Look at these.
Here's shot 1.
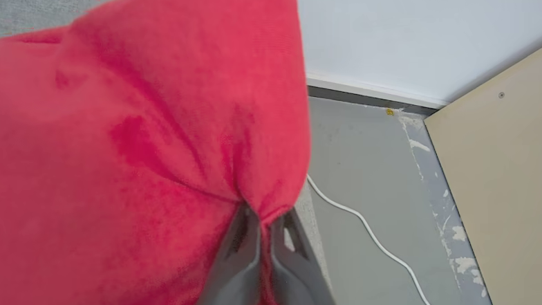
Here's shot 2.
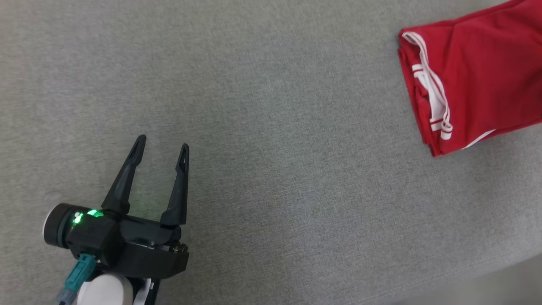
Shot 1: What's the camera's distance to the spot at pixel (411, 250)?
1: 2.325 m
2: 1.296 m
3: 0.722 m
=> 3: 0.722 m
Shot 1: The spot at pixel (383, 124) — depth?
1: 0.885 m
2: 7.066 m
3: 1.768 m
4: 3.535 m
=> 1: 0.885 m
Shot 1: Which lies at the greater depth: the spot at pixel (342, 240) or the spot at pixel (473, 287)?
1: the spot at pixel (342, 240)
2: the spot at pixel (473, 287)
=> 2: the spot at pixel (473, 287)
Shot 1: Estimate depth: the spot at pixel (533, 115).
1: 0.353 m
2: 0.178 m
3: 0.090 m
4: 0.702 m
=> 4: 0.702 m
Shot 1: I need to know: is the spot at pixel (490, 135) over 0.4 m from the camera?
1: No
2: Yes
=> 2: Yes
